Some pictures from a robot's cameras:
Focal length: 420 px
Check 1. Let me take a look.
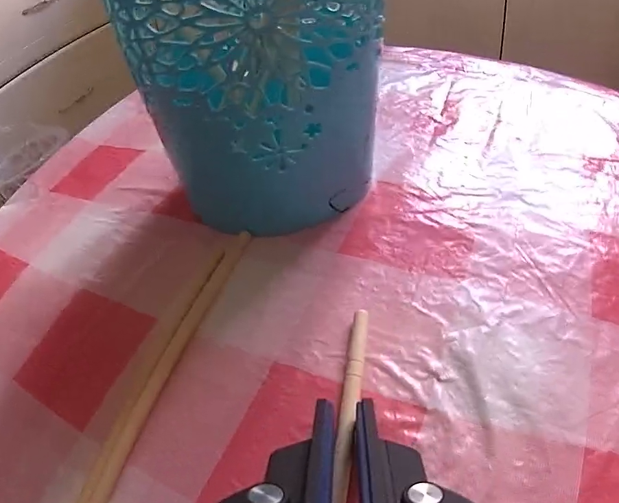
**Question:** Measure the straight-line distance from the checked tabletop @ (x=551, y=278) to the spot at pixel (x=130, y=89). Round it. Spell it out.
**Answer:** one hundred forty-seven centimetres

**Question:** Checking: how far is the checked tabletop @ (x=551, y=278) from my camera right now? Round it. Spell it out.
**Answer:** sixteen centimetres

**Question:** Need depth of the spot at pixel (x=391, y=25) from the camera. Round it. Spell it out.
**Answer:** one hundred two centimetres

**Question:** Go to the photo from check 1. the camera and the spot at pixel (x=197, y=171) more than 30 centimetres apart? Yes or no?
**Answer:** no

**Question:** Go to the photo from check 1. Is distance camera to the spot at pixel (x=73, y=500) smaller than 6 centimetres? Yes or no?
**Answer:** no

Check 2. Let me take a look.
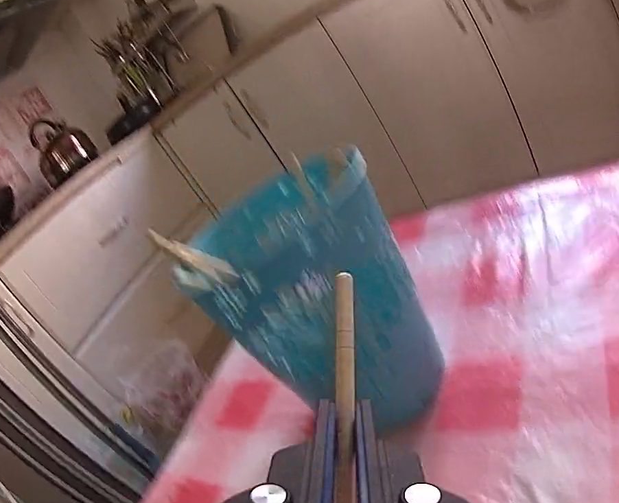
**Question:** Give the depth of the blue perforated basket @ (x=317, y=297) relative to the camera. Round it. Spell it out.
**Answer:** twenty-one centimetres

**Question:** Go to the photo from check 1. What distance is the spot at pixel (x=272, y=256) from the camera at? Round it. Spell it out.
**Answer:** eighteen centimetres

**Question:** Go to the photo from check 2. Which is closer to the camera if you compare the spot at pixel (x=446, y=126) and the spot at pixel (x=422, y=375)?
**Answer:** the spot at pixel (x=422, y=375)

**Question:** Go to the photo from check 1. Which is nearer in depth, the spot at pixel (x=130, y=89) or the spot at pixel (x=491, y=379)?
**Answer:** the spot at pixel (x=491, y=379)

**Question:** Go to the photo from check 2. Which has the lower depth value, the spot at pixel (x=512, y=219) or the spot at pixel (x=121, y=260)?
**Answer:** the spot at pixel (x=512, y=219)

